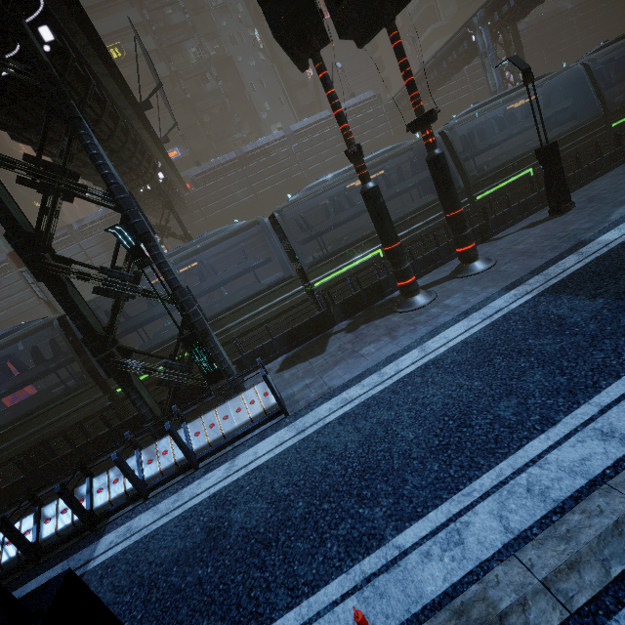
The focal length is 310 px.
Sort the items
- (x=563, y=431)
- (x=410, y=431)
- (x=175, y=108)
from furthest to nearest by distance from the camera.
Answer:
(x=175, y=108), (x=410, y=431), (x=563, y=431)

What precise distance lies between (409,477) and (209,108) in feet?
164

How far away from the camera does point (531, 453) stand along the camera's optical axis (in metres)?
3.94

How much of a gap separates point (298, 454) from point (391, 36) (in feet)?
36.3

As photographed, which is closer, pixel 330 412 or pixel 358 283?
pixel 330 412

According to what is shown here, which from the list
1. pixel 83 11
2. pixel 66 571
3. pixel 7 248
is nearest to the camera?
pixel 66 571

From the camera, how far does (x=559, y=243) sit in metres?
9.25

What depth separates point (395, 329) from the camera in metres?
9.01

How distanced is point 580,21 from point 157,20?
55081 mm

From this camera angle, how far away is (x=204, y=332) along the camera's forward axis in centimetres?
912

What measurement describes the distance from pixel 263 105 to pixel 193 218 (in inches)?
919

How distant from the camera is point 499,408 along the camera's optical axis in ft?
15.7

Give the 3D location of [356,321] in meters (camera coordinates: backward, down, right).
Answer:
(-10.98, 0.33, 1.56)

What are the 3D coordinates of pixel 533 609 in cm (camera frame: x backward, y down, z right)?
(-268, 255, 190)

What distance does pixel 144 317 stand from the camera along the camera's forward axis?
452 inches

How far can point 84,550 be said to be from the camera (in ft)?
20.6

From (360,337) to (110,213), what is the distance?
32967 mm

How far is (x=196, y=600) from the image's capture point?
13.8ft

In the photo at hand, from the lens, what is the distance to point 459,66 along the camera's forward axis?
2864 centimetres

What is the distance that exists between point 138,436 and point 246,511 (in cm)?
708

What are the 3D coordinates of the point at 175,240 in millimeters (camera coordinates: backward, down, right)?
(-33188, -7623, -14571)

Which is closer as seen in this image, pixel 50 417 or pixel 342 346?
pixel 342 346

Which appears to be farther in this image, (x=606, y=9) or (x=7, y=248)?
(x=606, y=9)
